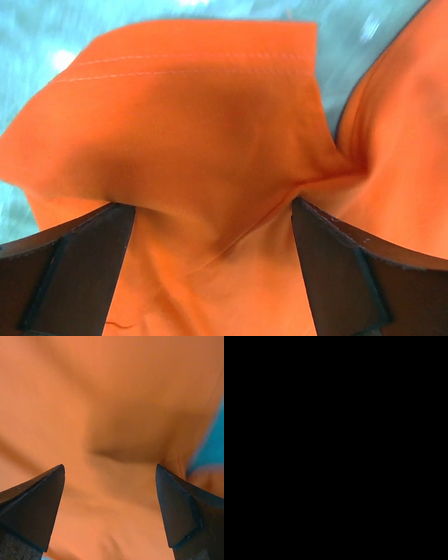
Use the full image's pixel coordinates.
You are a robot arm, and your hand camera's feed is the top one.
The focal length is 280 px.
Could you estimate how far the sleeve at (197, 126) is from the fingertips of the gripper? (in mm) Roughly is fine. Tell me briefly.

Close to 43 millimeters.

